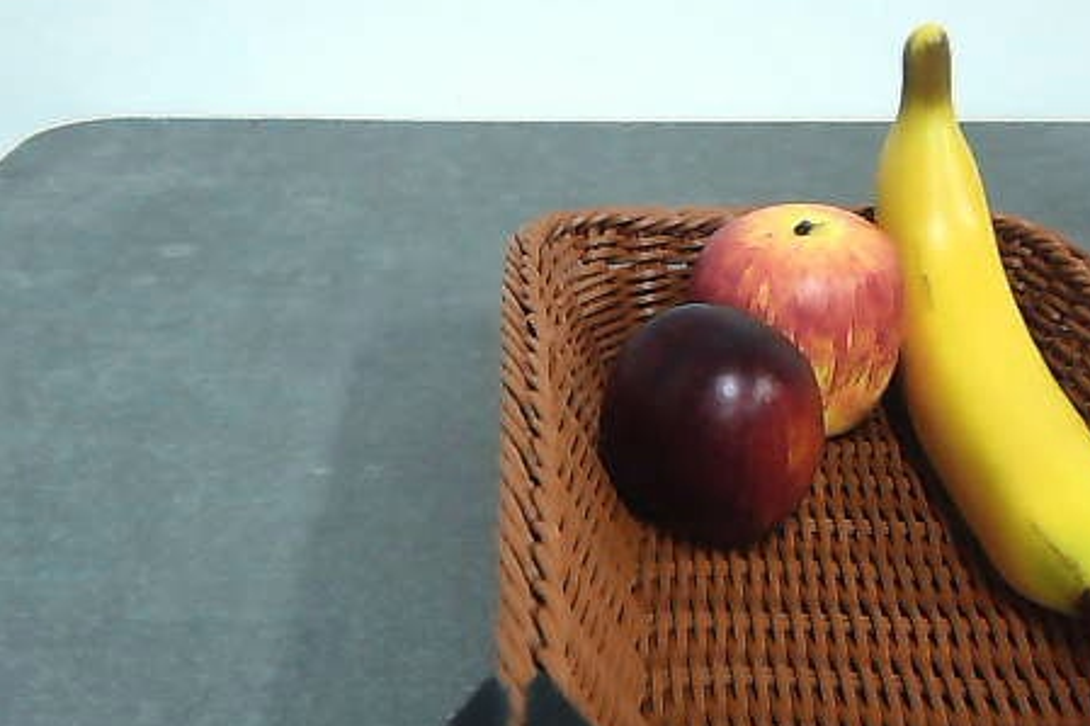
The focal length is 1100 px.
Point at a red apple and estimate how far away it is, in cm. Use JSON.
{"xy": [809, 268], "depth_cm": 33.1}
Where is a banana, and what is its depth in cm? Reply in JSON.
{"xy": [1052, 511], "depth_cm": 28.3}
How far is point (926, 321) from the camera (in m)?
0.35
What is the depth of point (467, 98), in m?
0.69
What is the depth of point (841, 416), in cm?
34.6
